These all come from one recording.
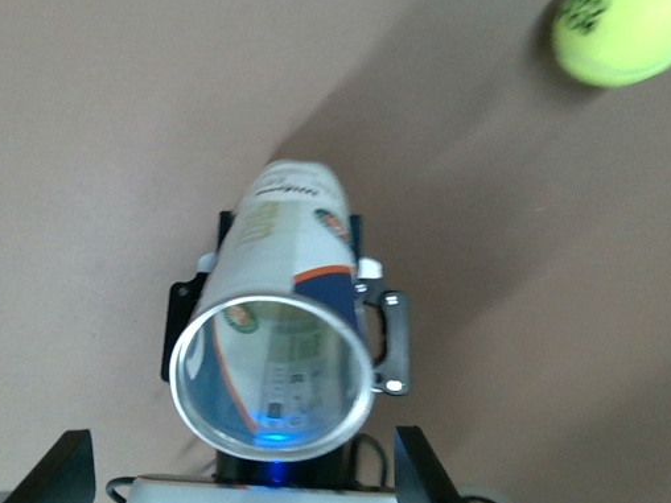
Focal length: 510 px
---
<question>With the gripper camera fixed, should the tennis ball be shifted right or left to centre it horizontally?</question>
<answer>Left.</answer>
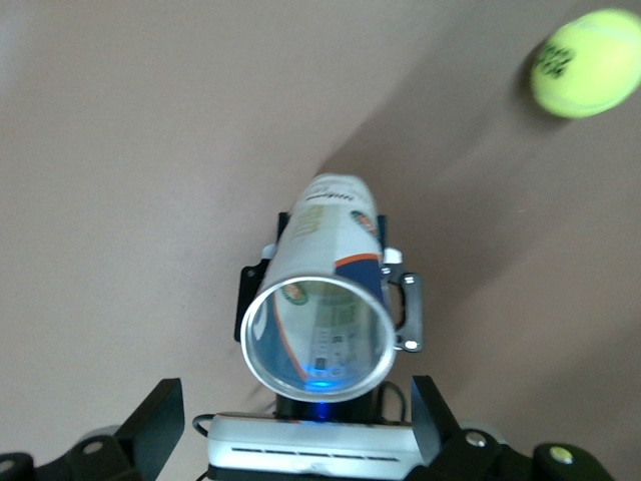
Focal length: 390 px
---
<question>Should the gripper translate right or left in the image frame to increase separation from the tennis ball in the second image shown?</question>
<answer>Left.</answer>
